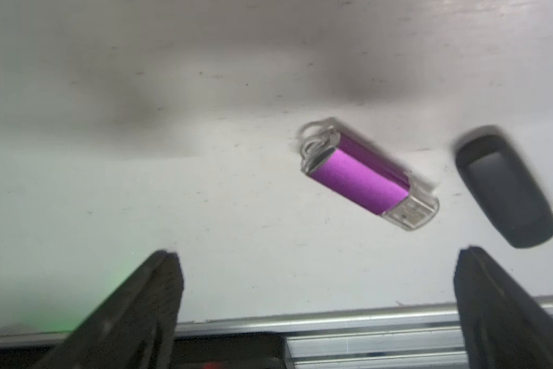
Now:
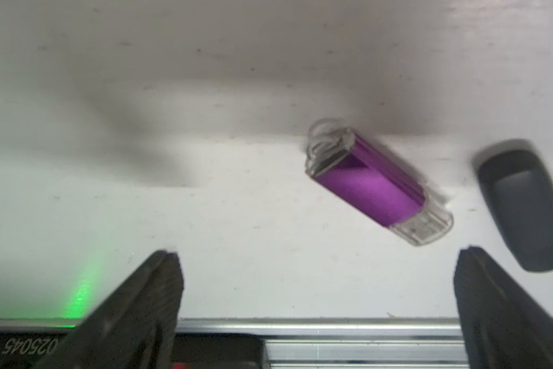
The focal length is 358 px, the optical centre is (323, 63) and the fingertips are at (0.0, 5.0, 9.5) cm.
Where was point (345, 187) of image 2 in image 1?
[337, 181]
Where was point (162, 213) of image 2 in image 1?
[180, 217]
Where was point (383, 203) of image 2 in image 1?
[373, 193]
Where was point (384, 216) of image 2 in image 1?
[376, 205]
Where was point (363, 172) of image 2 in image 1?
[352, 166]
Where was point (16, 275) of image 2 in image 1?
[57, 288]
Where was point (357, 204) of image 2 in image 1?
[349, 195]
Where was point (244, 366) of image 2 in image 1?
[268, 362]
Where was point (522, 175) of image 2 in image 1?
[494, 157]
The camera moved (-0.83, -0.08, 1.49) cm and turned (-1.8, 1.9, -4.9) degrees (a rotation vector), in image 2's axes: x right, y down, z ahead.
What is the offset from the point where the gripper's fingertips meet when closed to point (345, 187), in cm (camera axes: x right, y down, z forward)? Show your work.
Same point in image 1: (337, 181)
Lens distortion: small
With the camera's turn undone = (337, 181) rotated by (1.8, -1.9, 4.9) degrees = (316, 169)
Shift in x = 316 - 345 = -29 px
Pixels from centre = 316 - 323 = -7 px
Depth = (focal length · move right - pixels from centre · move ahead) / shift = (358 · (-0.83) - (-7) · 1.49) / (-29) = (-297.14 - (-10.43)) / (-29) = -286.71 / (-29) = 9.9 cm
Right of the camera ≈ 0.6 cm
Down from the camera ≈ 3.2 cm
Offset = (right, down, depth) - fingertips = (0.6, 3.2, 9.9) - (0.0, 5.0, 9.5) = (0.6, -1.8, 0.4) cm
Between the fingers? maybe
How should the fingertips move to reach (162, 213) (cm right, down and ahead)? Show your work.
Same point in image 1: (180, 217)
Lens distortion: small, but non-square pixels can throw off triangulation
Depth ≈ 11.8 cm
Right of the camera ≈ -5.3 cm
Down from the camera ≈ 4.7 cm
Offset = (right, down, depth) - fingertips = (-5.3, 4.7, 11.8) - (0.0, 5.0, 9.5) = (-5.3, -0.3, 2.3) cm
Between the fingers? no
